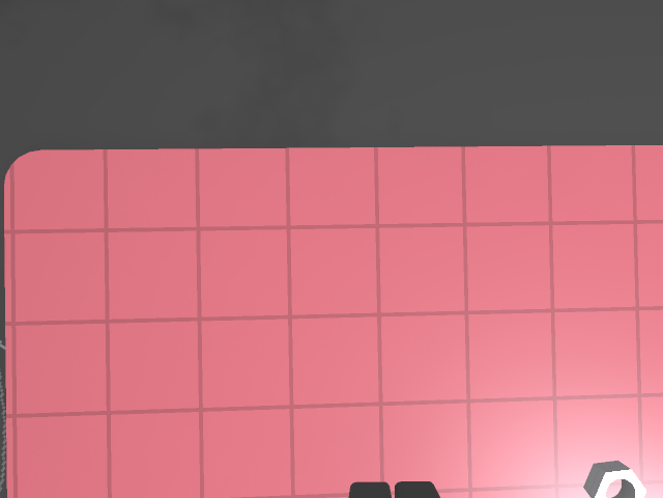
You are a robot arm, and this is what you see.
Q: If I'm looking through this camera, how far away is the point at (x=5, y=31)?
Options: 0.277 metres | 0.504 metres | 0.084 metres | 0.152 metres
A: 0.152 metres
Q: Find the distance between the nut @ (x=609, y=473) and the camera.
Options: 0.257 metres | 0.081 metres | 0.046 metres | 0.145 metres
A: 0.145 metres
Q: In this picture, how far from the camera is the point at (x=103, y=109)?
Options: 0.090 metres | 0.153 metres | 0.053 metres | 0.260 metres
A: 0.153 metres
Q: Give me the direct distance from the point at (x=265, y=301) to the point at (x=509, y=86).
Options: 0.095 metres | 0.039 metres | 0.025 metres | 0.061 metres
A: 0.095 metres
Q: In the actual world, the nut @ (x=609, y=473) is how far from the point at (x=514, y=23)?
Options: 0.206 metres | 0.131 metres
A: 0.131 metres
